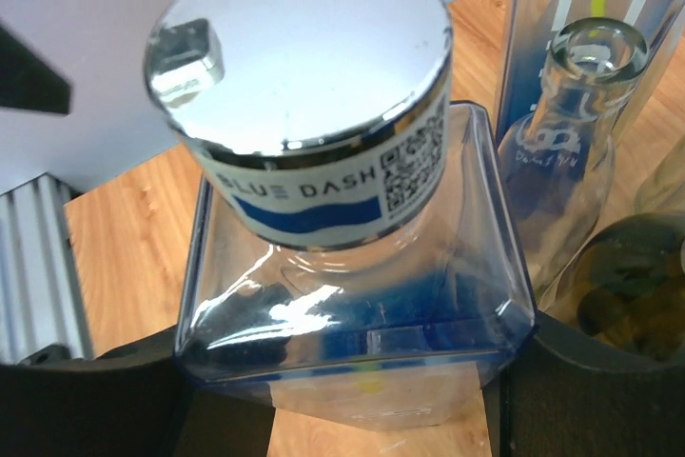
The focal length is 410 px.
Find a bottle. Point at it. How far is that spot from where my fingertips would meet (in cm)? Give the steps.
Where the fingertips would meet: pixel (383, 280), depth ≈ 14.9 cm
Bottle: pixel (357, 311), depth ≈ 7.0 cm
Ahead = object depth - fingertip depth = 7.0 - 14.9 = -7.9 cm
Right of the fingertips ≈ -0.1 cm
Down from the fingertips ≈ -0.5 cm
Straight-line distance = sqrt(ahead^2 + right^2 + down^2) = sqrt((-7.9)^2 + (-0.1)^2 + (-0.5)^2) = 7.9 cm
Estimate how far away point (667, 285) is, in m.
0.142
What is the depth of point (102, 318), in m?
0.394
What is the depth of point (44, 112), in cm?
13.0
